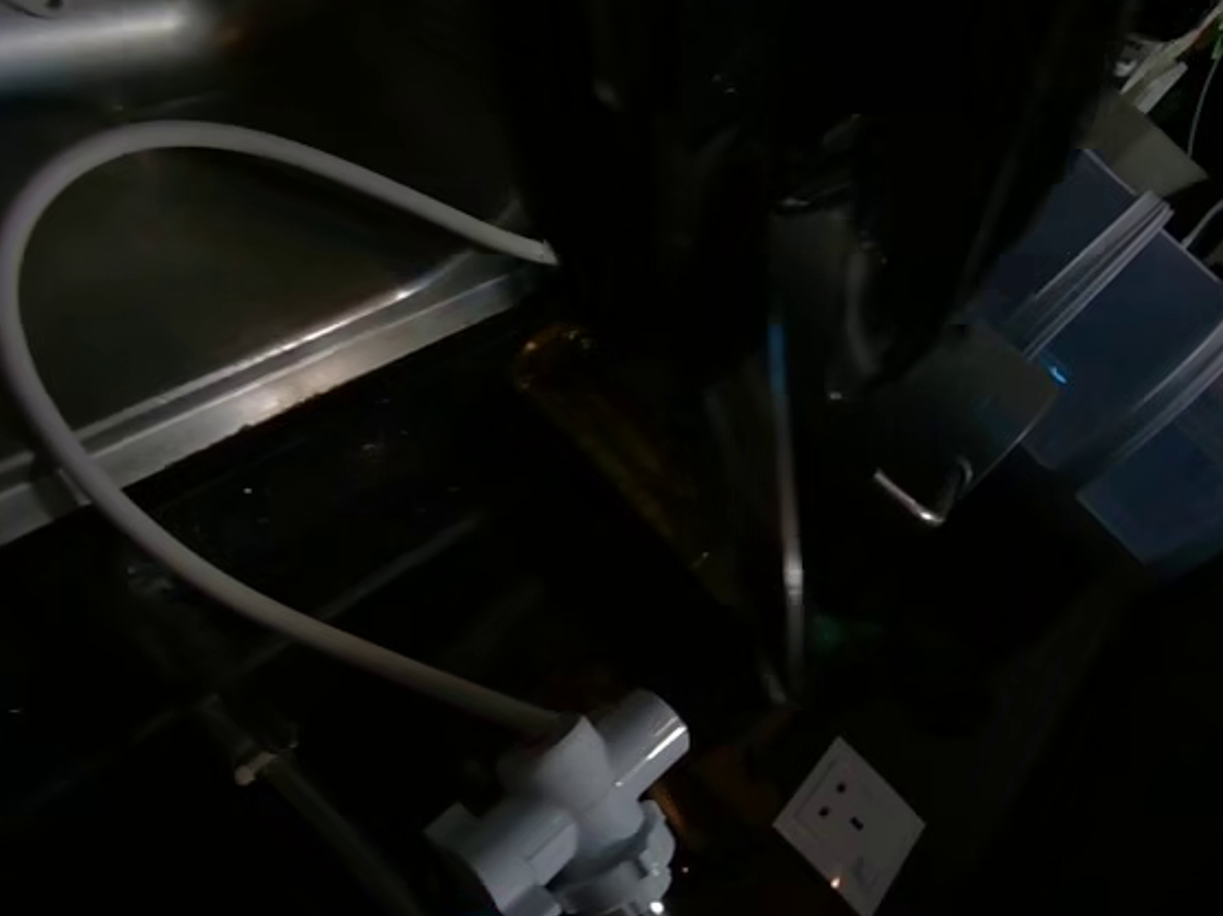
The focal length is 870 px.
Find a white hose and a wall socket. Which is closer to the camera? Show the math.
White hose: pixel (117, 143), depth: about 38.9 cm
Wall socket: pixel (847, 818), depth: about 56.1 cm
Comparison: 38.9 < 56.1
Closer: white hose
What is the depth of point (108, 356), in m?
0.38
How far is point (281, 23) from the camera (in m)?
0.46
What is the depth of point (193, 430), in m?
0.39
